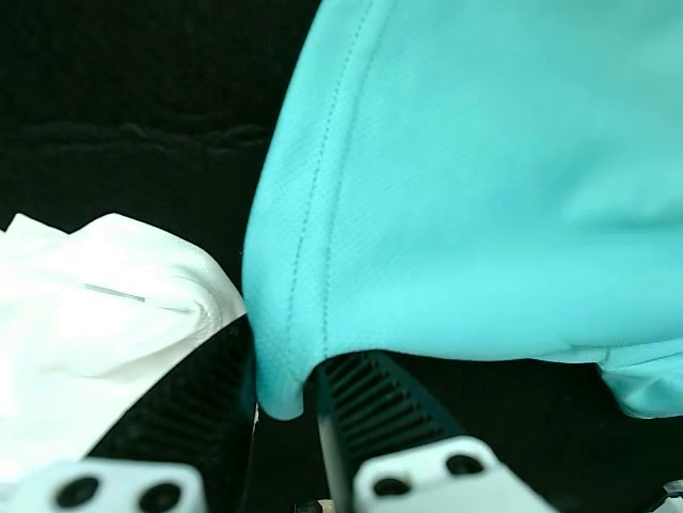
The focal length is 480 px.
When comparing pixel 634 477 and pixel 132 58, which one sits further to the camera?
pixel 634 477

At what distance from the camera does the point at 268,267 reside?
129 mm

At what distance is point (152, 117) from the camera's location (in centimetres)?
17.9

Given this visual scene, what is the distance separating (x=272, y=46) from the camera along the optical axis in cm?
17.3

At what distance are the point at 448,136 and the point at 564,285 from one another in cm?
6.9

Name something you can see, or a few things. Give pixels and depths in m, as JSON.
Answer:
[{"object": "white shirt", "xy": [97, 322], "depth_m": 0.180}]

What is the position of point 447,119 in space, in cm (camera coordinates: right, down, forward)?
(3.4, -4.3, 15.3)

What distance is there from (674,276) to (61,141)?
23.4 centimetres

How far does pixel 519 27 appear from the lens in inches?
5.79

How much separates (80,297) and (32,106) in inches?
2.78

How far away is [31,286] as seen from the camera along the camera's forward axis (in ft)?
0.570

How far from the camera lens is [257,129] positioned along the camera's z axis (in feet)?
0.600

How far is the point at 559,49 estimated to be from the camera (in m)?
0.153

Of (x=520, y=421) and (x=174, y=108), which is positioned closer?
(x=174, y=108)

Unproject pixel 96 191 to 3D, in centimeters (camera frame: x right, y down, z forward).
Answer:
(-9.5, -2.5, 18.8)

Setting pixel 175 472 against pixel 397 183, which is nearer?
pixel 175 472

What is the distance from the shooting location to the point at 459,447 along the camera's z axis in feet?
0.263

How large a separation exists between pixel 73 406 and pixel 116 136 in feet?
0.361
